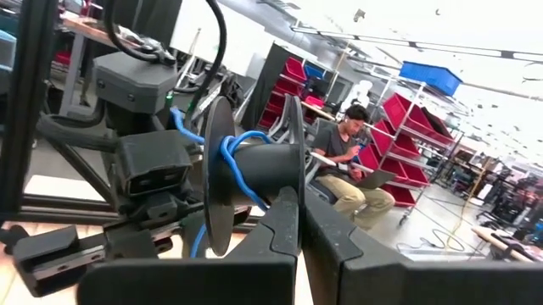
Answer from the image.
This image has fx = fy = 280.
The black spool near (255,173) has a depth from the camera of 0.4 ft.
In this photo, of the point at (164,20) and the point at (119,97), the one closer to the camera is the point at (119,97).
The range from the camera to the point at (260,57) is 17.0 ft.
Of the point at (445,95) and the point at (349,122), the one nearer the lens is the point at (349,122).
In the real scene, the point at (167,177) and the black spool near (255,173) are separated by 0.4 ft, point to point.
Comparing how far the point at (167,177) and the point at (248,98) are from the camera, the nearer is the point at (167,177).
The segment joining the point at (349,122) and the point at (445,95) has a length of 4.3 ft.
